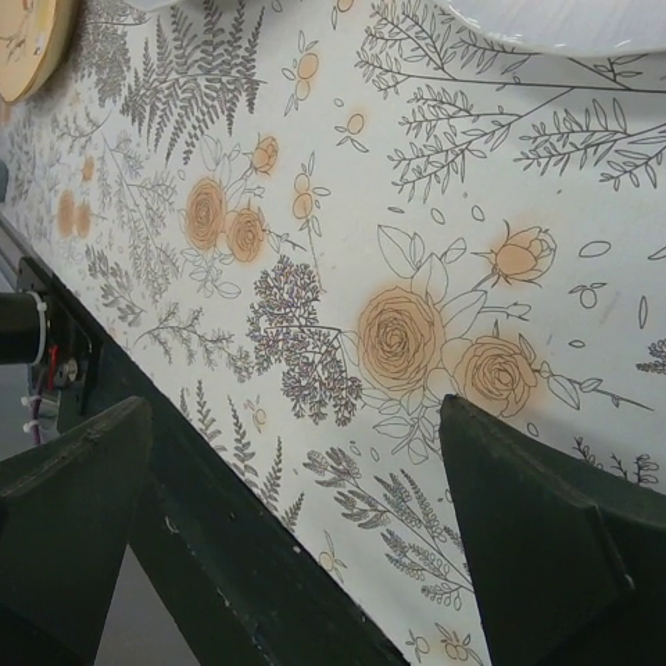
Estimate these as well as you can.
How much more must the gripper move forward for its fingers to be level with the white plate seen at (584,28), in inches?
2.0 inches.
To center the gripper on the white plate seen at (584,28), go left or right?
Right.
